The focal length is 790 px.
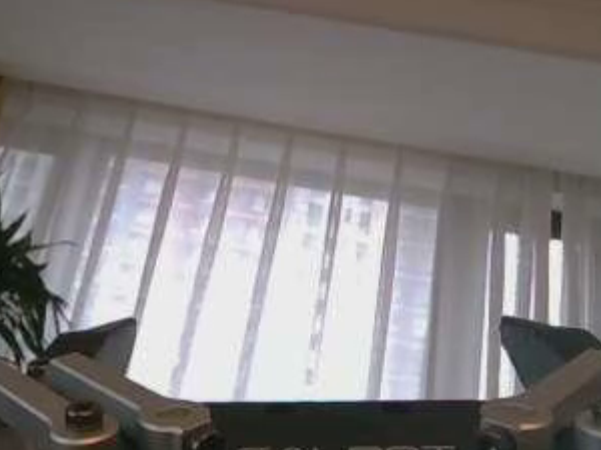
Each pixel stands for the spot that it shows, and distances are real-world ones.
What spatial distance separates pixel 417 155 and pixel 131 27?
1141mm

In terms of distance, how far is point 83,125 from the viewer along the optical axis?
2776mm

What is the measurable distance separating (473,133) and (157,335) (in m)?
1.18

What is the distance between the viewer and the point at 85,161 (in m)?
2.74

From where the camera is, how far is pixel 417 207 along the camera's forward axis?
2736mm

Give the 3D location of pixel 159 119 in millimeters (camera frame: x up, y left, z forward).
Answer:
(382, 504, 2787)

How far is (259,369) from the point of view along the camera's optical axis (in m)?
2.52

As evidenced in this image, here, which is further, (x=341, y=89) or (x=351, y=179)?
(x=351, y=179)

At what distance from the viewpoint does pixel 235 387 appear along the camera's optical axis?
2464 millimetres

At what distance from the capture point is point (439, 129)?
96.65 inches

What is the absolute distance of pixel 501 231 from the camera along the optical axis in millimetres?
2735

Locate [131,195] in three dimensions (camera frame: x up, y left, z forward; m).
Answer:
(0.106, 0.579, 2.691)

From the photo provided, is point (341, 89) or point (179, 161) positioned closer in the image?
point (341, 89)

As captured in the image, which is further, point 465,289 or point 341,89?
point 465,289

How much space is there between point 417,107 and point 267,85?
0.45 metres

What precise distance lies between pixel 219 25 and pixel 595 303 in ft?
5.16

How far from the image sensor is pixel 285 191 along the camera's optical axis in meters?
2.72

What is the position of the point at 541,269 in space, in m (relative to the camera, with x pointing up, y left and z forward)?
(-0.143, -0.810, 2.699)

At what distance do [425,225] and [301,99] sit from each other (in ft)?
2.14

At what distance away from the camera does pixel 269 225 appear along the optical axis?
8.772 ft

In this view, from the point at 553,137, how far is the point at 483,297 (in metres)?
0.59
